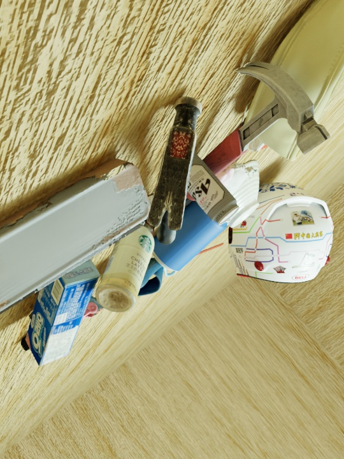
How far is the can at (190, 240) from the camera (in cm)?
108.5
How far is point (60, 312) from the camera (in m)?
0.820
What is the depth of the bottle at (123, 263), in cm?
83.3
